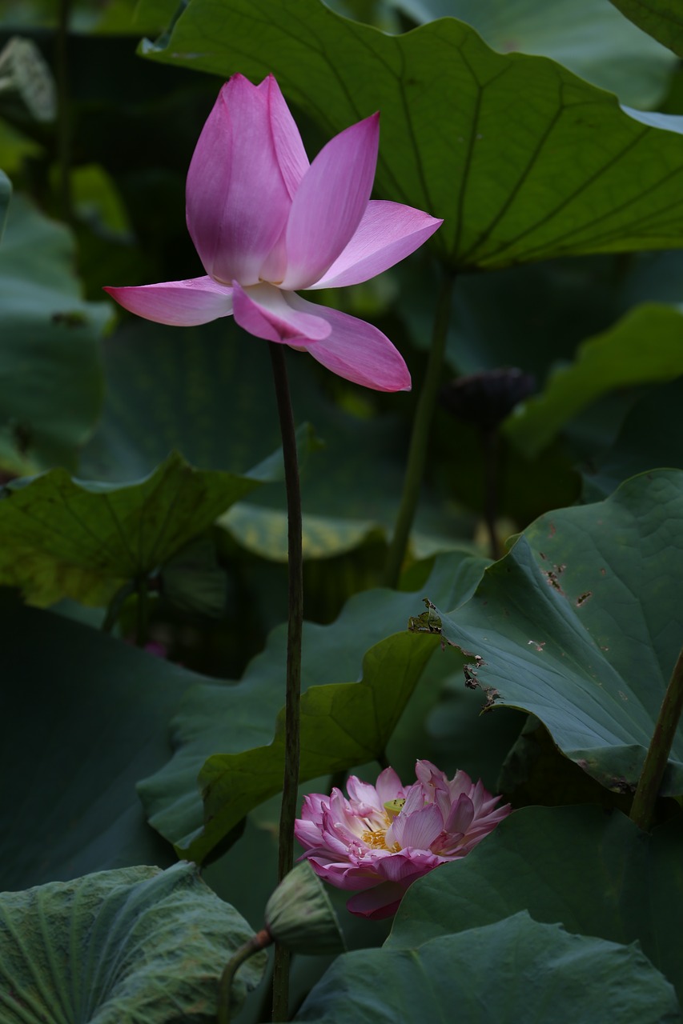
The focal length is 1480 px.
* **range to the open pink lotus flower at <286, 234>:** 78 cm
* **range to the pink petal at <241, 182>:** 77 cm
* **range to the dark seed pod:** 146 cm
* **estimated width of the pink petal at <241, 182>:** 5 cm
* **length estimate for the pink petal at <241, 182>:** 10 cm
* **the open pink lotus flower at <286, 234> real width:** 17 cm
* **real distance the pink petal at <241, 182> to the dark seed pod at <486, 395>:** 72 cm
